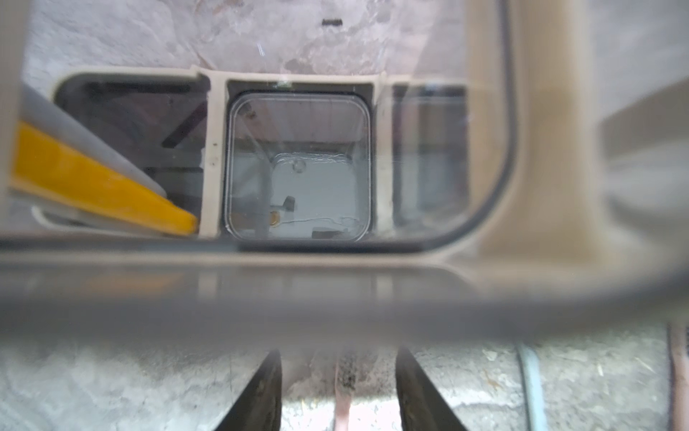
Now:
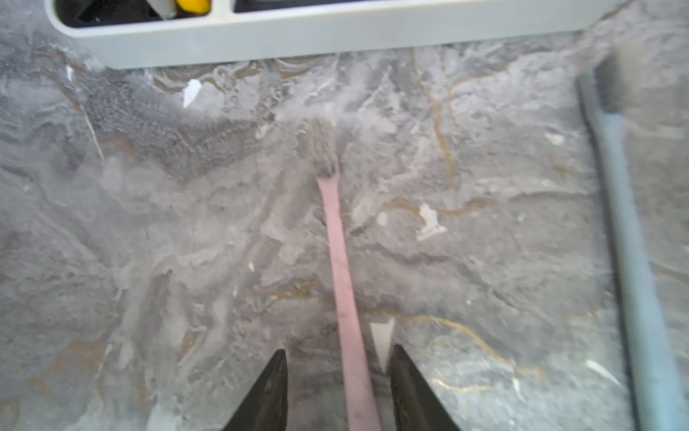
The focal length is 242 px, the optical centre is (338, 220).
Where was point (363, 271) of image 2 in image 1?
out of view
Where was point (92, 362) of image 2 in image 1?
out of view
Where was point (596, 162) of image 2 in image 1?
[521, 378]
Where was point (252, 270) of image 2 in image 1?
out of view
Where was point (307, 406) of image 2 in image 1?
out of view
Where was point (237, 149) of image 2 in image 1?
[212, 348]
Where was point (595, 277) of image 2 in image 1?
out of view
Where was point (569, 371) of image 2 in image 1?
out of view
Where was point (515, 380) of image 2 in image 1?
out of view
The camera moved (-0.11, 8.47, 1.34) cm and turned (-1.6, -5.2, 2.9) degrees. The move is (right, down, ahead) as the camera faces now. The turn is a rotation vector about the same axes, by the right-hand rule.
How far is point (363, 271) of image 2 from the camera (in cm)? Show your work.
In image 1: out of view, so can't triangulate
Estimated depth ≈ 9.9 cm
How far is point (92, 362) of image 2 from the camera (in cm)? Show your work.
In image 1: out of view, so can't triangulate
Estimated depth ≈ 10.5 cm
